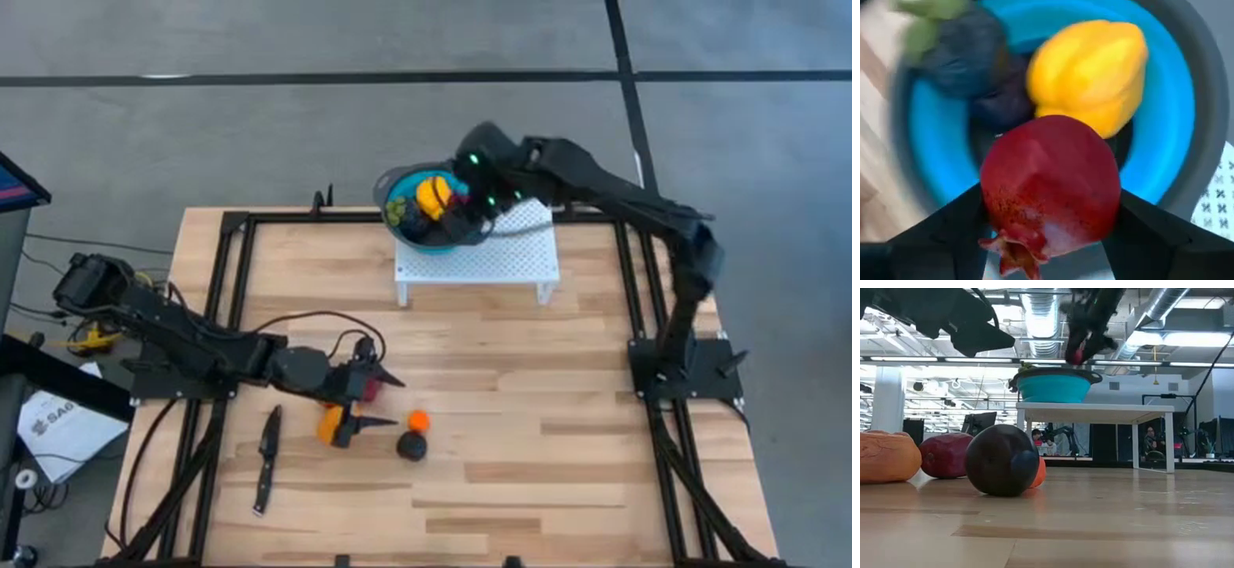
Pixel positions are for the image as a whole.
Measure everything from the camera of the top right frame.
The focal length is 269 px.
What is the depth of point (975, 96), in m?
0.17
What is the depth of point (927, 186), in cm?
16.7
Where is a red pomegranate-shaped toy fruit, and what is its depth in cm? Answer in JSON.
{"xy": [1049, 188], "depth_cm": 7.4}
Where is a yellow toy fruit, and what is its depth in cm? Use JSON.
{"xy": [1090, 72], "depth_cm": 15.2}
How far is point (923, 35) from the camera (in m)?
0.14
